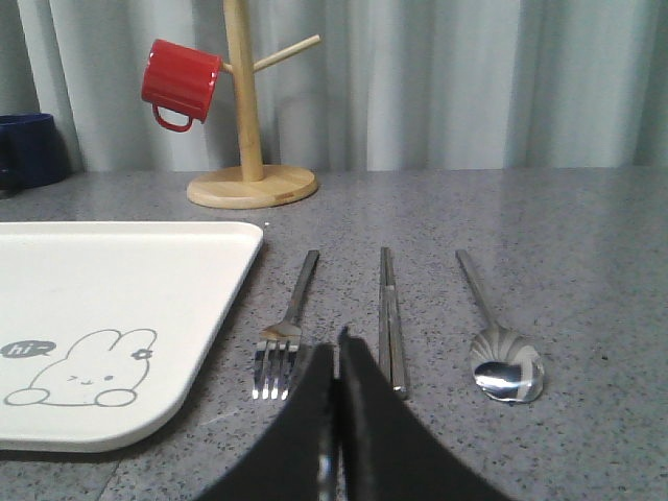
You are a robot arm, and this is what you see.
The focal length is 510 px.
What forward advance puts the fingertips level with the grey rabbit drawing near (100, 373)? Around 0.139 metres to go.
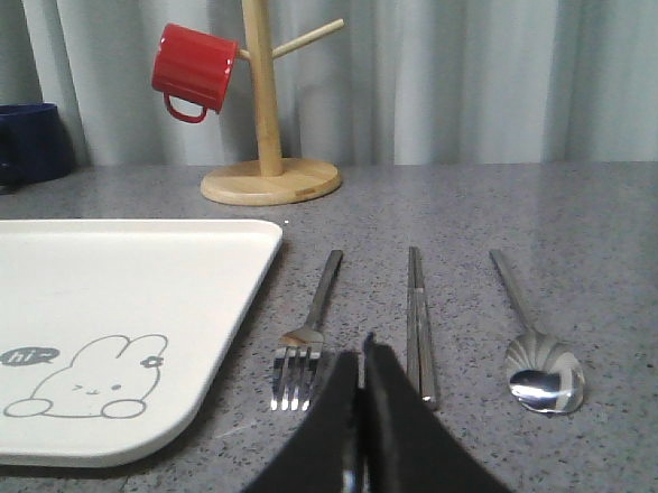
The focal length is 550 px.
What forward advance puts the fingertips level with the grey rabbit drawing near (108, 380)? Around 0.140 metres to go.
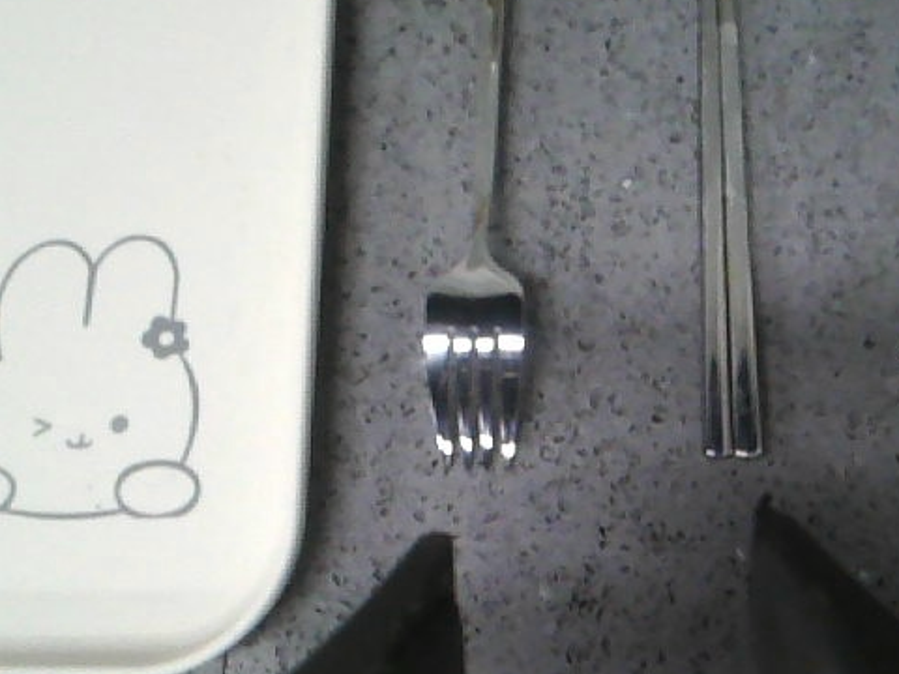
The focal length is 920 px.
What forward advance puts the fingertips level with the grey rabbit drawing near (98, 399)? Around 0.112 metres to go.
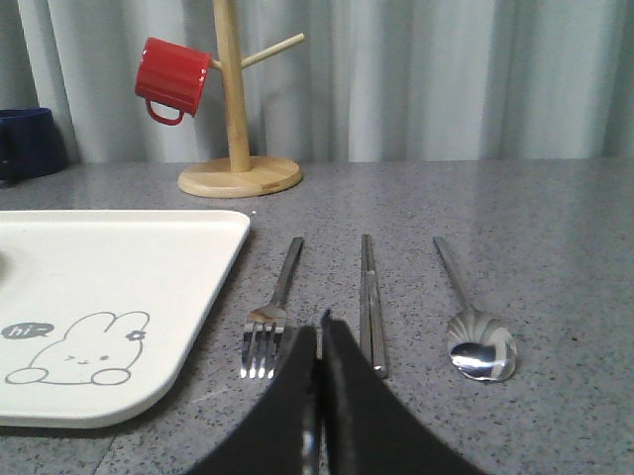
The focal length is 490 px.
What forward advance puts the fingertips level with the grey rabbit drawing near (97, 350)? Around 0.142 metres to go.
